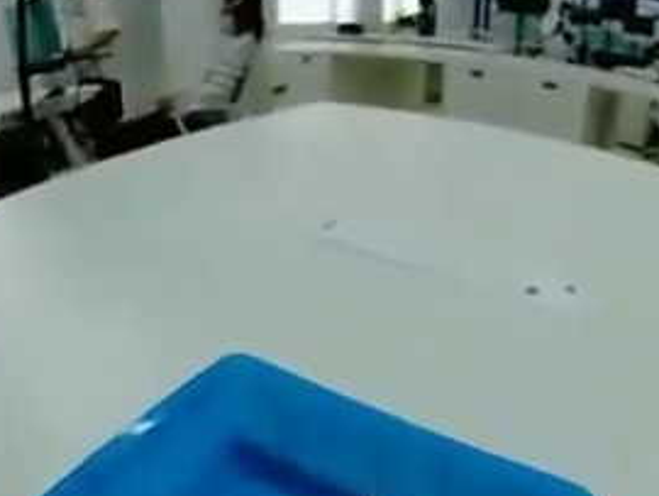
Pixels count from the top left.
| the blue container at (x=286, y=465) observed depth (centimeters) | 22.1 |
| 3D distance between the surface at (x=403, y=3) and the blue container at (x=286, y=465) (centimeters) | 636.7 |
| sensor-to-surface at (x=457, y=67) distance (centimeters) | 256.0 |
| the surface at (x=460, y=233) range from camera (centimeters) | 47.2 |
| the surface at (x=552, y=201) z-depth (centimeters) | 55.6 |
